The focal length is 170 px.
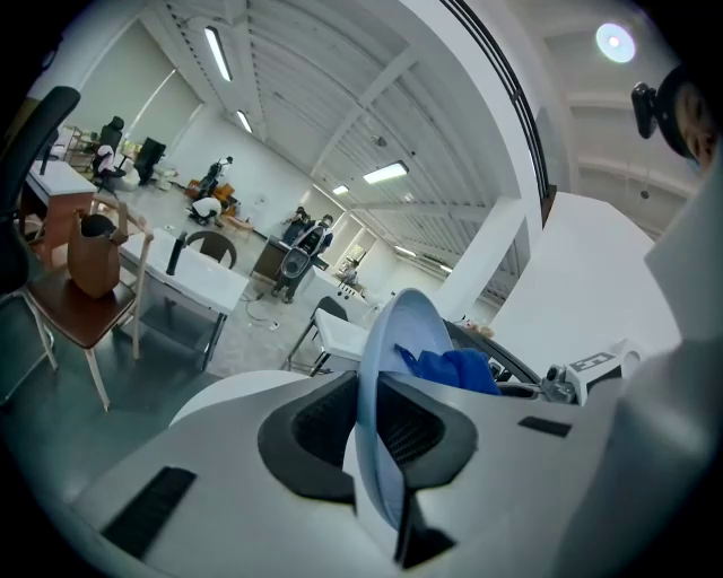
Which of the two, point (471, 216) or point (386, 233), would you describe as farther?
point (386, 233)

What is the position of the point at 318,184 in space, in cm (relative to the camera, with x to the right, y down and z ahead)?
(-129.1, -310.8, 457.5)

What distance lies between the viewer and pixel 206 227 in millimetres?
2890

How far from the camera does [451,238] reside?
3391 mm

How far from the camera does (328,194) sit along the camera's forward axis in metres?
4.788

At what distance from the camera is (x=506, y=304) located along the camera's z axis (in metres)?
1.672

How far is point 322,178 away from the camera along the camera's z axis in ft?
14.539

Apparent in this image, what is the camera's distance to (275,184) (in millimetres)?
4131

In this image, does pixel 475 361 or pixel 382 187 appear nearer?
pixel 475 361

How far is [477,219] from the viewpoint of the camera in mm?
1968

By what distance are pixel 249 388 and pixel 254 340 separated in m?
1.589

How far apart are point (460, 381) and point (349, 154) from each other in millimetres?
3856

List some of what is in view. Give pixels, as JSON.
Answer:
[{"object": "pale blue plate", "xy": [397, 338]}]

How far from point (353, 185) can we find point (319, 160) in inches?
44.78

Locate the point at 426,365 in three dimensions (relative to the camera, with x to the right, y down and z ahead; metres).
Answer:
(0.078, 0.093, 0.188)

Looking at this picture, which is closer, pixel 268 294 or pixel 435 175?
pixel 435 175

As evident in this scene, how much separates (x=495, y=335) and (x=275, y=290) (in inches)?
123.85

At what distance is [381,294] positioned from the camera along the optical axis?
16.306 ft
